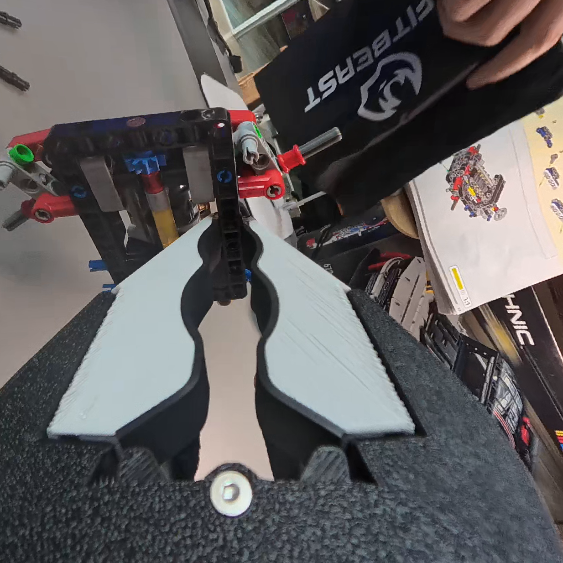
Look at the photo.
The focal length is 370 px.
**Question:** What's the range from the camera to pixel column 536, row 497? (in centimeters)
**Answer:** ~6.3 centimeters

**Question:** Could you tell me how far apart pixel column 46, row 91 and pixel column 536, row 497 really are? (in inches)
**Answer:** ~9.9 inches

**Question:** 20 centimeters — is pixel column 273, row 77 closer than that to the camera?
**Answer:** no

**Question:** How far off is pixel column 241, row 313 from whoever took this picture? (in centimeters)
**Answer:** ~33.1 centimeters

